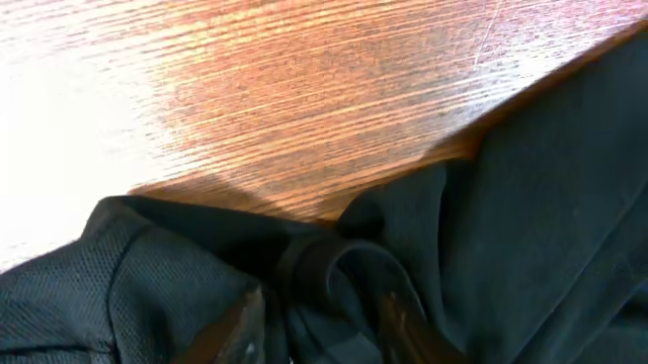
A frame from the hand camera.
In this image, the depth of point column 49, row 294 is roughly 8.8 cm.
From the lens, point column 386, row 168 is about 13.1 cm away.
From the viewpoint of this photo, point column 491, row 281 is 11.8 cm away.
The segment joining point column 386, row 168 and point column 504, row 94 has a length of 5.8 cm.
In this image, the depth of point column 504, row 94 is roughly 13.4 cm.
